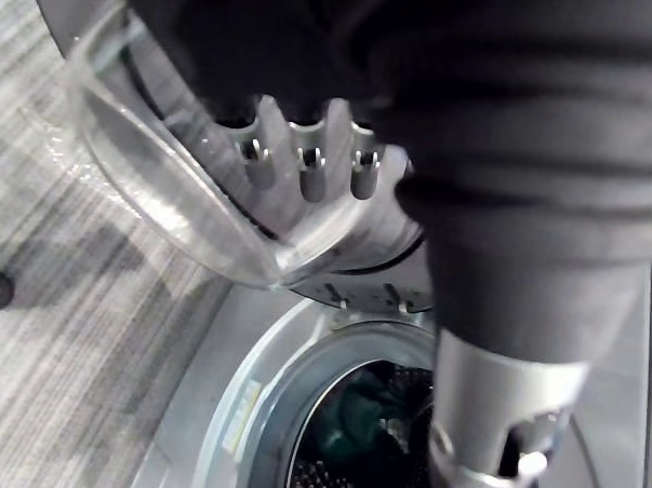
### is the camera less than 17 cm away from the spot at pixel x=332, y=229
no

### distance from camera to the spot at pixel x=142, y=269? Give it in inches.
24.3 in

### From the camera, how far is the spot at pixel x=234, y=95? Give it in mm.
91 mm

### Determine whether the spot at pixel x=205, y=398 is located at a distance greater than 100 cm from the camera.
no

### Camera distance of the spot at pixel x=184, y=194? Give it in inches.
9.2 in

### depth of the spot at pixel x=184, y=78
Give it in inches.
3.5 in

